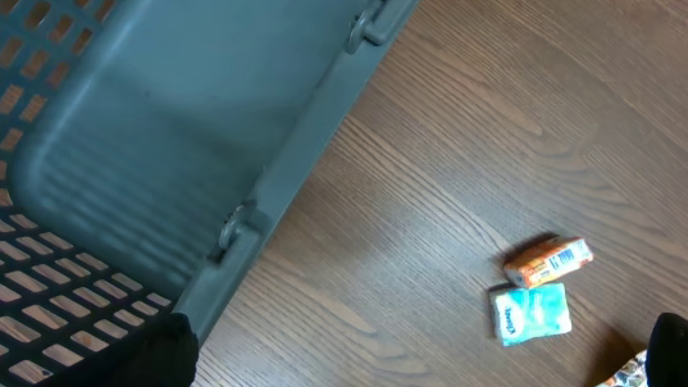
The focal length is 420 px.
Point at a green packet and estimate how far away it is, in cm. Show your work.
Pixel: (531, 310)
Edges: (495, 319), (567, 307)
Size in the image = sqrt((567 - 495)^2 + (319 - 307)^2) = 73 px
True size ≈ 7.7 cm
Distance from the camera = focal length * true size / size in the image = 420 * 7.7 / 73 = 44.3 cm
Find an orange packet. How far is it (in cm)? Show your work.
Pixel: (559, 255)
Edges: (509, 279), (586, 243)
Size in the image = sqrt((586 - 509)^2 + (279 - 243)^2) = 85 px
True size ≈ 8.3 cm
Distance from the camera = focal length * true size / size in the image = 420 * 8.3 / 85 = 41.0 cm
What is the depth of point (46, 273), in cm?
33.3
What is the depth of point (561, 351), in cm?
45.6
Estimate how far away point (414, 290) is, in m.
0.444
